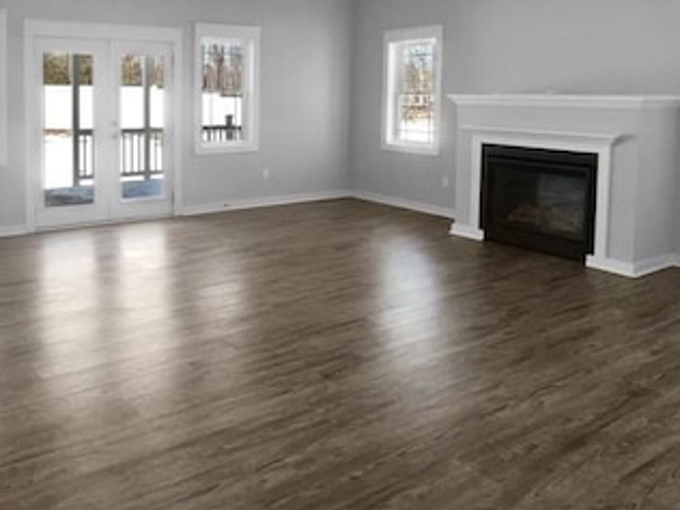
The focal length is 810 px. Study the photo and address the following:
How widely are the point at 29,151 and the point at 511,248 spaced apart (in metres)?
4.71

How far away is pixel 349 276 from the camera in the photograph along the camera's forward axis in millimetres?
6250

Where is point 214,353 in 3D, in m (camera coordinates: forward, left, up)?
(4.36, 0.69, -0.54)

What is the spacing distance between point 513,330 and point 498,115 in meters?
3.05

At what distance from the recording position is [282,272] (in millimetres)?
6338

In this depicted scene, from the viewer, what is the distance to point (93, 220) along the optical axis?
840 centimetres

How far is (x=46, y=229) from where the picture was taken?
8.01 m

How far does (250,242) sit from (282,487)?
4713 millimetres

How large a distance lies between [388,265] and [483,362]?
7.69ft

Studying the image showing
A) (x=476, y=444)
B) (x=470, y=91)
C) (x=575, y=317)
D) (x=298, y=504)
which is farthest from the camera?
(x=470, y=91)

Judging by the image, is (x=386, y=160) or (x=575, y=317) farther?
(x=386, y=160)

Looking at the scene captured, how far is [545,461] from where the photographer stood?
3247mm

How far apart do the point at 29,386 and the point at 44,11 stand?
5.11 metres

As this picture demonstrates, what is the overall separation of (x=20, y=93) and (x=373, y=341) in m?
4.91

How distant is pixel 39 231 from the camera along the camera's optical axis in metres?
7.92

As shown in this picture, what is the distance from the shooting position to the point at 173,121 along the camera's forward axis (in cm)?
888

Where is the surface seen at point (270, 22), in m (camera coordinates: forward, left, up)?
(9.52, 0.84, 2.74)

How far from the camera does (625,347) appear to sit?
4745 millimetres

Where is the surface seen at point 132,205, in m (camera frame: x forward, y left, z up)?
(8.70, 2.28, 0.54)

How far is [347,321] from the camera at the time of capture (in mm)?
5049

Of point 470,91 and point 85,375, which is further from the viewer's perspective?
point 470,91

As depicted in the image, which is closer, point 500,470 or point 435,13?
point 500,470

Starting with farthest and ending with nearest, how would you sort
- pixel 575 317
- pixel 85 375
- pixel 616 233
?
1. pixel 616 233
2. pixel 575 317
3. pixel 85 375
